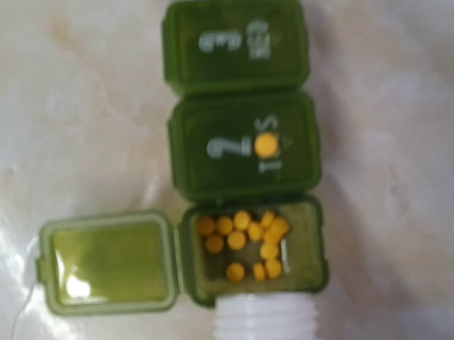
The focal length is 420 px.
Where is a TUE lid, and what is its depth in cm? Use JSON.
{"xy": [109, 264], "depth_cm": 11.6}
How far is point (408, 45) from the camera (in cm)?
14.7
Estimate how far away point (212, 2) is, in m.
0.117
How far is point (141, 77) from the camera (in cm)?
13.9
